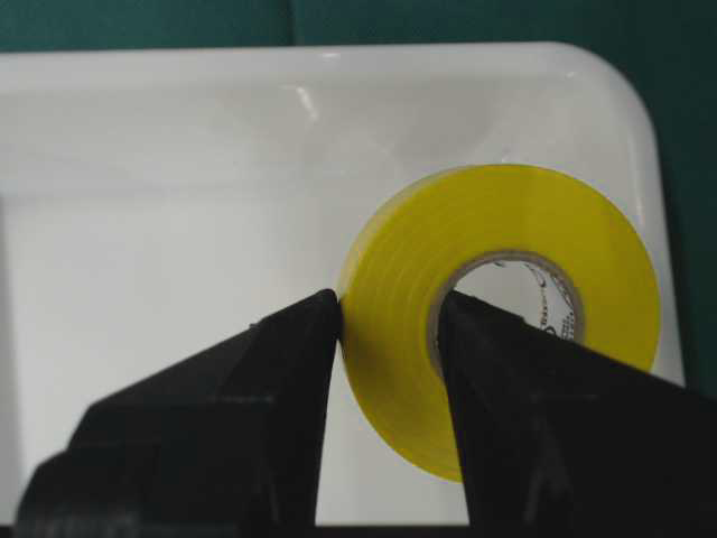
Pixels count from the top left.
farther from camera: the spot at pixel [597, 313] than the spot at pixel [253, 316]? no
Is the spot at pixel [521, 243] less than 7 cm out from the lens? no
Quick one: depth of the spot at pixel [72, 117] (cm)? Round it. Tell me briefly. Approximately 20 cm.
Of the two, the spot at pixel [691, 363] and the spot at pixel [373, 309], which one is farther back? Answer in a sentence. My answer is the spot at pixel [691, 363].
For this image, determine the depth of the spot at pixel [493, 136]. (in cm) Round it. Tell me briefly. Around 23 cm.
distance from the spot at pixel [691, 363] to the spot at pixel [373, 309] (cm)? Round it. Answer in a sentence. The distance is about 16 cm.
Distance between the spot at pixel [521, 243] and the spot at pixel [72, 117] please
(in cm) Round it. Tell me briefly. About 13 cm.
